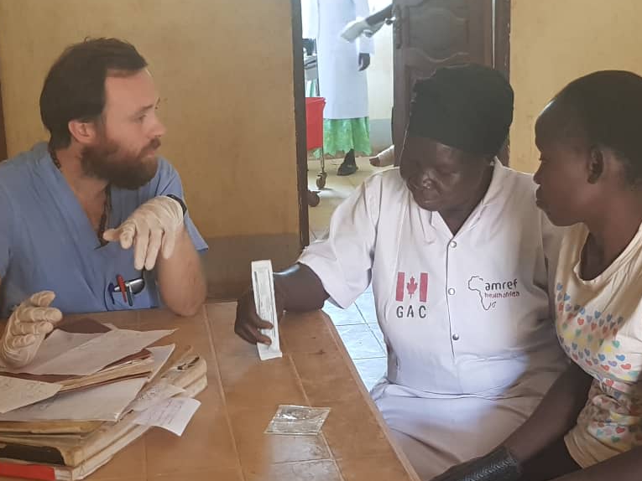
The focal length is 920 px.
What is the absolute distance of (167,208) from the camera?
1876mm

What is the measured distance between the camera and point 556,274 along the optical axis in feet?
5.46

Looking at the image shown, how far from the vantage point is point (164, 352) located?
152cm

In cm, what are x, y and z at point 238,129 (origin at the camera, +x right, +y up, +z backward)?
(-34, 45, -373)

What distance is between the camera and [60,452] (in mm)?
1203

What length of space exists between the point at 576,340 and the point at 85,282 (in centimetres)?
102

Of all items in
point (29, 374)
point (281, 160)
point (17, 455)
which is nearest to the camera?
point (17, 455)

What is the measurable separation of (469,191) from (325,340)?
0.41 metres

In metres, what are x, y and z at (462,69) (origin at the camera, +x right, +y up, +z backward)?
(0.28, 0.34, -1.82)

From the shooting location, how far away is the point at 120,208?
2.05m

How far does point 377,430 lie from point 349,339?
94.8 inches

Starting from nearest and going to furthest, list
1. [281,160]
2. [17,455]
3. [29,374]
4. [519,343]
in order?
[17,455], [29,374], [519,343], [281,160]

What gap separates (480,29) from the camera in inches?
157

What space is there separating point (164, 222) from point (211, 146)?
1945 mm

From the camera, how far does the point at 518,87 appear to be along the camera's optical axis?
3.89 meters

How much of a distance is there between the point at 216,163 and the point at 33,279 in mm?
1894

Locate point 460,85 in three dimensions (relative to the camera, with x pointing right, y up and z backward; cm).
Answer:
(27, 30, -178)

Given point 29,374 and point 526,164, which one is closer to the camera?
point 29,374

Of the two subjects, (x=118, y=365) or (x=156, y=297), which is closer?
(x=118, y=365)

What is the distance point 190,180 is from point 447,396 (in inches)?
84.6

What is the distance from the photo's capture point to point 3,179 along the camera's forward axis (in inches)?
74.6

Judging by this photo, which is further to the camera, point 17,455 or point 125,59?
point 125,59

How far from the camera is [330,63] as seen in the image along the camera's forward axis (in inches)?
258
